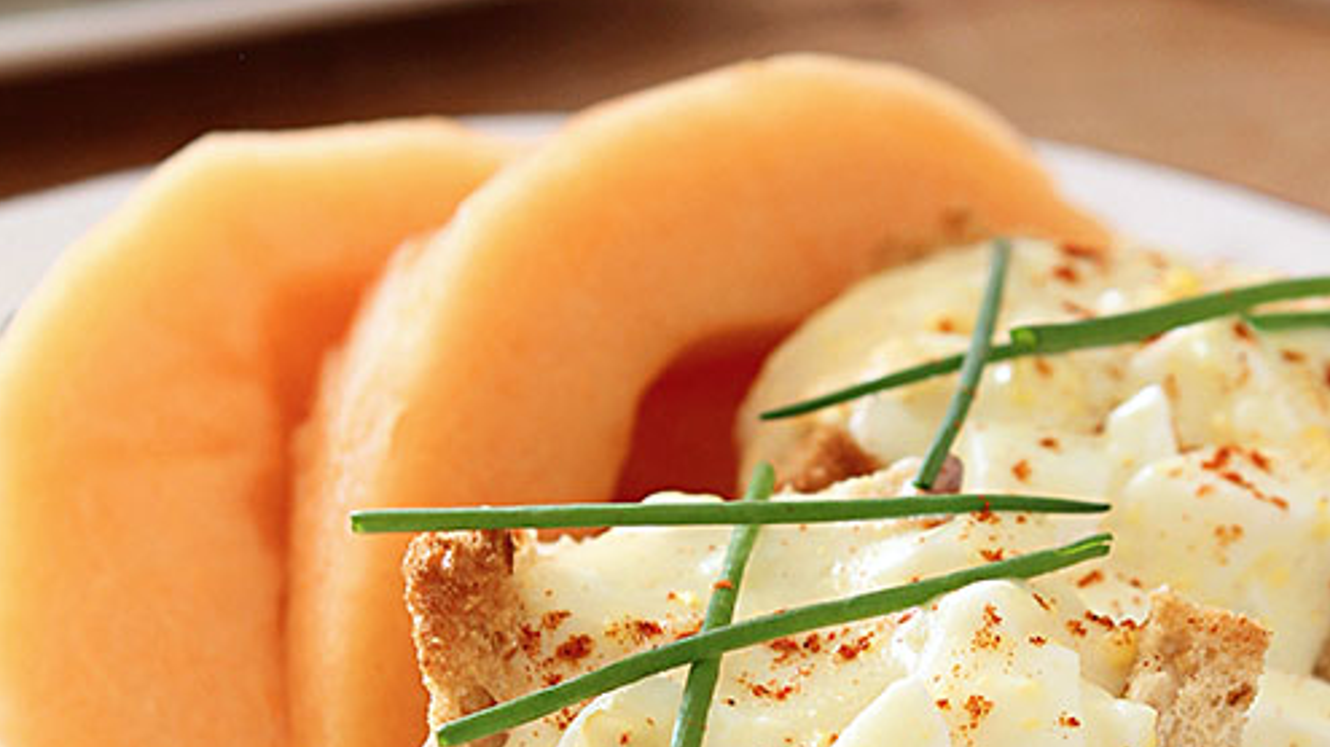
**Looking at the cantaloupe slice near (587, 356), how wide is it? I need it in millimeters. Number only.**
33

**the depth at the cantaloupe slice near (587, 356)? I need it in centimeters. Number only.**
50.2

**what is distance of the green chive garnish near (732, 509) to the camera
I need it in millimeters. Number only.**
447

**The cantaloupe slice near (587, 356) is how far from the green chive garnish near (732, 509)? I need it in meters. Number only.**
0.059

